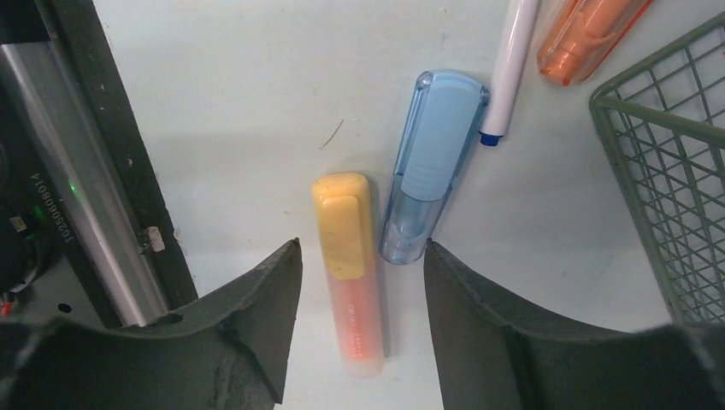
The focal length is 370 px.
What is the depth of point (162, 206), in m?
0.166
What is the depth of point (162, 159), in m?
0.155
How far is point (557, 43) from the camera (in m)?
0.127
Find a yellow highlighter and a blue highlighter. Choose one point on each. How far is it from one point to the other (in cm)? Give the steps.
Yellow highlighter: pixel (340, 190), depth ~ 15.0 cm
Blue highlighter: pixel (449, 102), depth ~ 13.4 cm
Offset across the image ~ 5.1 cm
Depth offset = 15.0 - 13.4 = 1.6 cm
Distance = sqrt(offset across the image**2 + depth offset**2) = sqrt(5.1**2 + 1.6**2) = 5.3 cm
